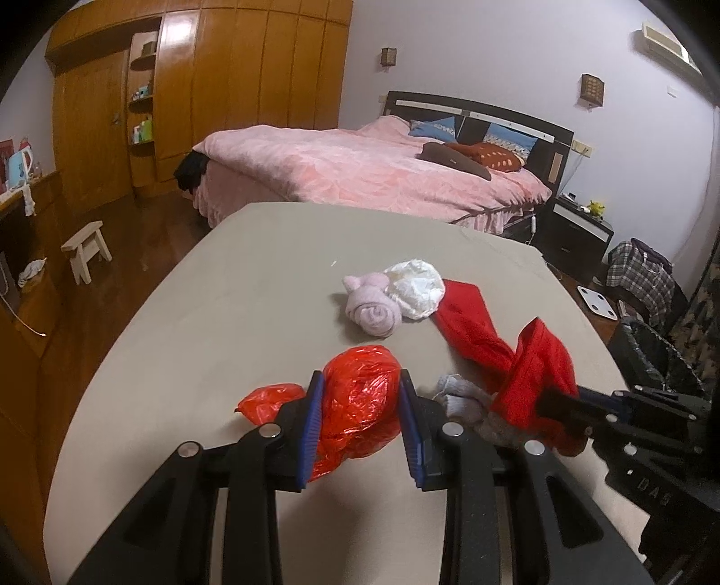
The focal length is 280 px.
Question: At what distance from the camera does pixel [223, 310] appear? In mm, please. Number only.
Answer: 241

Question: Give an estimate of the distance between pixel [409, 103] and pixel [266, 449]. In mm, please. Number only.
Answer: 3061

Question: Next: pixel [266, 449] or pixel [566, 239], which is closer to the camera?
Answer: pixel [266, 449]

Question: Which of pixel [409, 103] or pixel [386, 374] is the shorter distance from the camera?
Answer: pixel [386, 374]

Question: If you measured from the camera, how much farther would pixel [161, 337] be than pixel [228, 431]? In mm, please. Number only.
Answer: 50

